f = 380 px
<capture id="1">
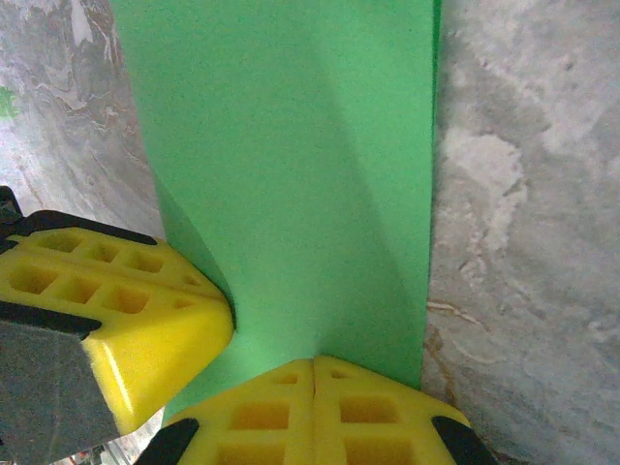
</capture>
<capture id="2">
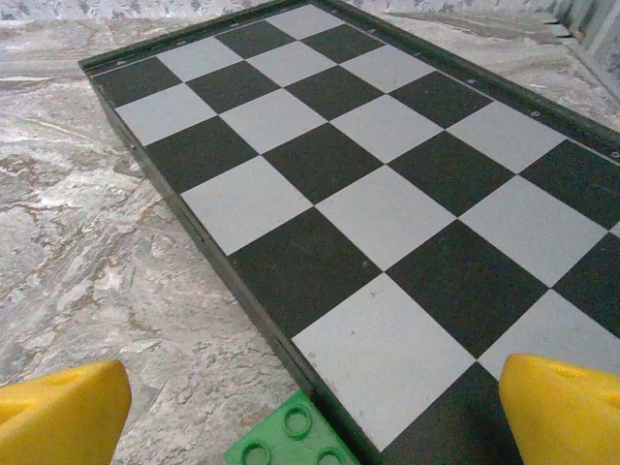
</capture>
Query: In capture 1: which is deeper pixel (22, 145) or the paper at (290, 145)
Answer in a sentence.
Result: Comparing pixel (22, 145) with the paper at (290, 145), the object at greater depth is pixel (22, 145).
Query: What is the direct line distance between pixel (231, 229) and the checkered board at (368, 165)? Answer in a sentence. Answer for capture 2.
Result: Measured in 3D, the distance from pixel (231, 229) to the checkered board at (368, 165) is 0.067 metres.
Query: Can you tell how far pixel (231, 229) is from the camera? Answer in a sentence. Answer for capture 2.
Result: Pixel (231, 229) lies at roughly 0.146 metres from the camera.
